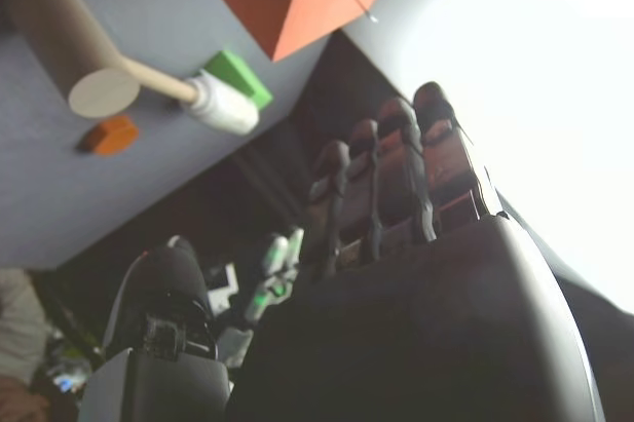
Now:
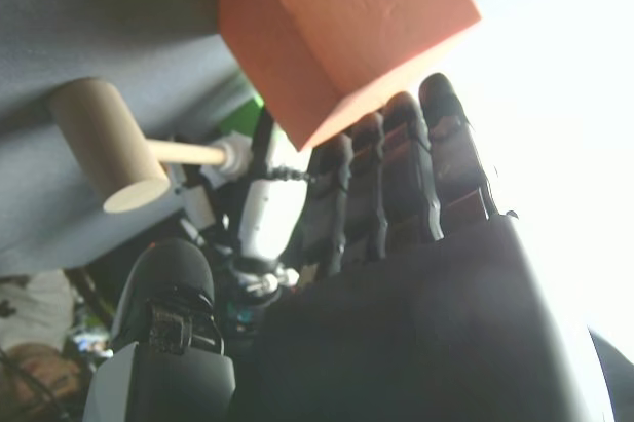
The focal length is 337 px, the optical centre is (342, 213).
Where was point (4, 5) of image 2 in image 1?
out of view
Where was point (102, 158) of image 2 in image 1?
[63, 48]
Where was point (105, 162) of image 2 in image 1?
[66, 51]
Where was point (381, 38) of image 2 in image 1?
out of view
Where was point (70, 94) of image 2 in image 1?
out of view
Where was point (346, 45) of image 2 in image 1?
out of view
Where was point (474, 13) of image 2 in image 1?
out of view
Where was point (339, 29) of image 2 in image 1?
out of view
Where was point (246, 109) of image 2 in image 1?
[215, 65]
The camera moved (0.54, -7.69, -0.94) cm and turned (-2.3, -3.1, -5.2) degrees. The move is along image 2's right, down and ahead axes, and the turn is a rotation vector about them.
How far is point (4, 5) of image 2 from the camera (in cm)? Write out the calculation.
Same point in image 1: out of view, so can't triangulate
Estimated depth: about 13.3 cm
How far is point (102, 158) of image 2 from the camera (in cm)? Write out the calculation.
Same point in image 1: (63, 48)
Lens distortion: small
Without the rotation = (63, 48) rotated by (2.3, 3.1, 5.2) degrees = (103, 15)
Shift in y = 15 - 158 = -143 px
Pixels from centre = 15 - 213 = -198 px
Depth = (focal length * move down - pixels from centre * move ahead) / shift = (337 * (-7.69) - (-198) * (-0.94)) / (-143) = (-2591.53 - 186.12) / (-143) = -2777.65 / (-143) = 19.4 cm
